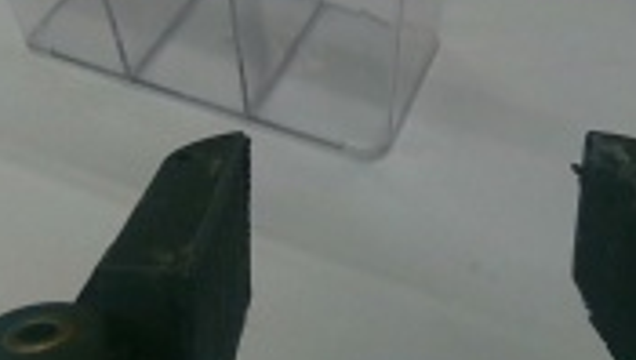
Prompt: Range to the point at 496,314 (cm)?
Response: approx. 20.1 cm

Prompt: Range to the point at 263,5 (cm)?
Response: approx. 19.6 cm

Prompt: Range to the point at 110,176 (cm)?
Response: approx. 22.9 cm

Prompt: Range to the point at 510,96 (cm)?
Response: approx. 24.4 cm

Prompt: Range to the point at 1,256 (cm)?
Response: approx. 21.3 cm

